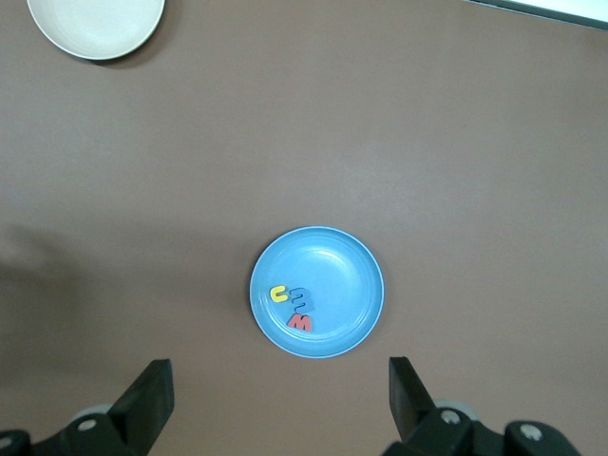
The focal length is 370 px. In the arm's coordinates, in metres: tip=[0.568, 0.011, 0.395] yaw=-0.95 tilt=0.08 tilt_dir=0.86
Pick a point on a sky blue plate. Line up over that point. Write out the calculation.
Sky blue plate: pixel (317, 285)
Spot straight below the gripper: (301, 258)
Gap right in the image: about 0.023 m
Gap up in the image: about -0.041 m
Image right, in the arm's axes = (cos(yaw), sin(yaw)) = (cos(-0.95), sin(-0.95)) = (0.582, -0.813)
Image up, in the arm's axes = (-sin(yaw), cos(yaw)) = (0.813, 0.582)
Move = gap right * image right + gap up * image up = 0.023 * (0.582, -0.813) + (-0.041) * (0.813, 0.582) = (-0.020, -0.043) m
New position = tip + move = (0.568, 0.011) + (-0.020, -0.043) = (0.548, -0.032) m
Length of the move = sqrt((-0.020)^2 + (-0.043)^2) = 0.047 m
Already lined up (within 0.02 m)? 0.047 >= 0.02, so no
